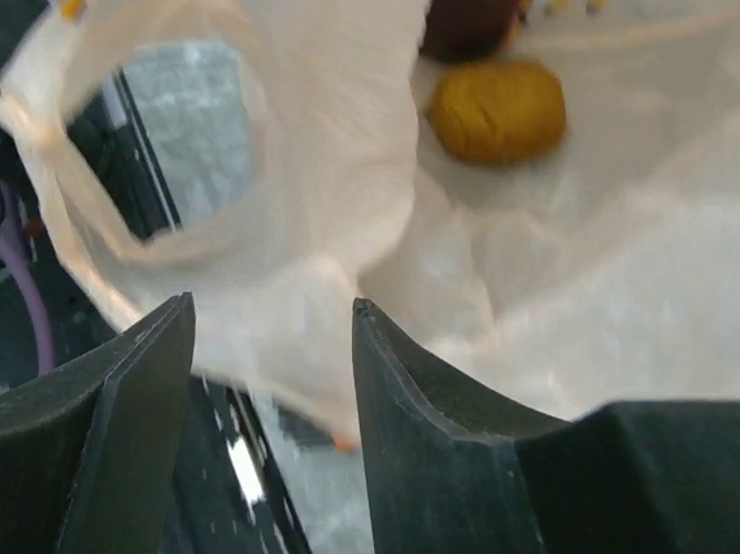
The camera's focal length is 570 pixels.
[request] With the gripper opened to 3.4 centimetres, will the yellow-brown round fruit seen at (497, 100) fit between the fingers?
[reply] No
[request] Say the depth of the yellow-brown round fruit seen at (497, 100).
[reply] Approximately 28.3 centimetres
